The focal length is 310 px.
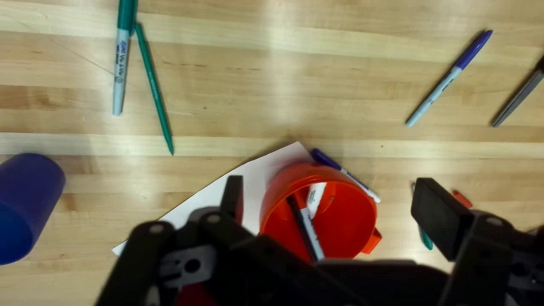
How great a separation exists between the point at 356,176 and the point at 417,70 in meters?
0.157

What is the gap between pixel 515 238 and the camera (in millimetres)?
109

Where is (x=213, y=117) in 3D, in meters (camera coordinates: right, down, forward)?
(-0.069, -0.041, 0.364)

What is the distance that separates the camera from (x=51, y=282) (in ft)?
1.416

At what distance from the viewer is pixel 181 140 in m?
0.368

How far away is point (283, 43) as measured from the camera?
1.115 ft

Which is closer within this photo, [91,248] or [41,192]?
[41,192]

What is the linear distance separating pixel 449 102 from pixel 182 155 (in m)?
0.346

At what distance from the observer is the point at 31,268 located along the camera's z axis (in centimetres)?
41.4

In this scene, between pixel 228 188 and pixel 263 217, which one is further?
pixel 263 217

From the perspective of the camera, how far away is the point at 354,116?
39.3 centimetres

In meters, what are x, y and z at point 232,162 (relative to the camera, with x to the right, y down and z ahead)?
(-0.050, 0.012, 0.392)

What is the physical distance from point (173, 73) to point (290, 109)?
139mm

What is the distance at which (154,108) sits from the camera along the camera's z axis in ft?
1.133

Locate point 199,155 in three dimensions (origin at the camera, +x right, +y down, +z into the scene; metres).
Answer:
(-0.089, 0.003, 0.380)

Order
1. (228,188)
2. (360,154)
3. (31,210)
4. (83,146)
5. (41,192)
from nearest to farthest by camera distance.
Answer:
(228,188) < (31,210) < (41,192) < (83,146) < (360,154)

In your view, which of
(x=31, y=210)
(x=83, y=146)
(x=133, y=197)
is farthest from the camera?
(x=133, y=197)

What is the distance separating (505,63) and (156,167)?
0.452 metres

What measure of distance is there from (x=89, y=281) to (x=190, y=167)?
0.764 ft

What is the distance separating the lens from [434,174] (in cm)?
45.6

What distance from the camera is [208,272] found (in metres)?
0.114

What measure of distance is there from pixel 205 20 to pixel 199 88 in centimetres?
7.1

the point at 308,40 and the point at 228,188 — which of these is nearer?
the point at 228,188
